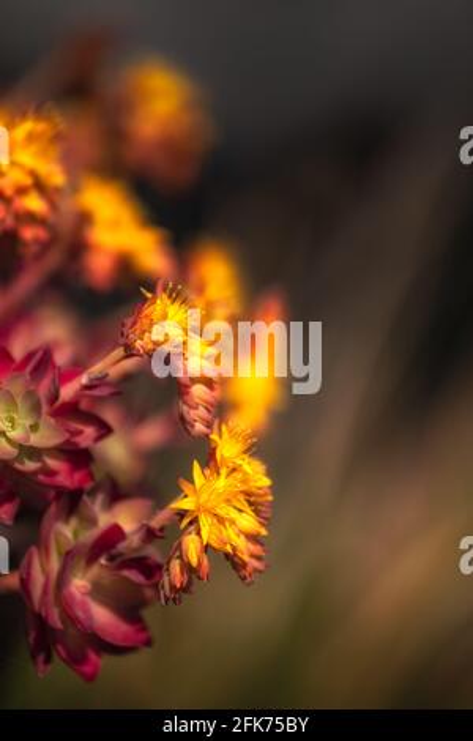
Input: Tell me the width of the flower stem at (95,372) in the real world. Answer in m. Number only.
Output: 0.003
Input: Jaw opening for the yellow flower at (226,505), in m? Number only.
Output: 0.015
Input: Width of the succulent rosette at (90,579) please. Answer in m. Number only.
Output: 0.029
